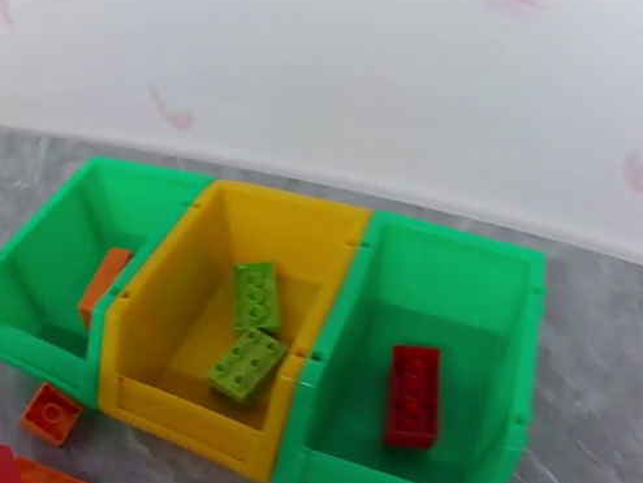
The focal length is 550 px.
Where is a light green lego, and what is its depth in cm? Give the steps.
Position in the image: (255, 354)
Endpoints: (229, 350), (264, 378)
Apparent span = sqrt((264 - 229)^2 + (378 - 350)^2) = 45 px
Physical span ≈ 3.0 cm
Depth = focal length * physical span / apparent span = 550 * 3.0 / 45 = 36.7 cm
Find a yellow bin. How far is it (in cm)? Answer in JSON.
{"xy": [169, 322], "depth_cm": 37.2}
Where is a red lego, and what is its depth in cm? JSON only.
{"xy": [411, 426], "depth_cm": 30.2}
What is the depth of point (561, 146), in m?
0.392
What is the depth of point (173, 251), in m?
0.357
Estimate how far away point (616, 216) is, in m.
0.402
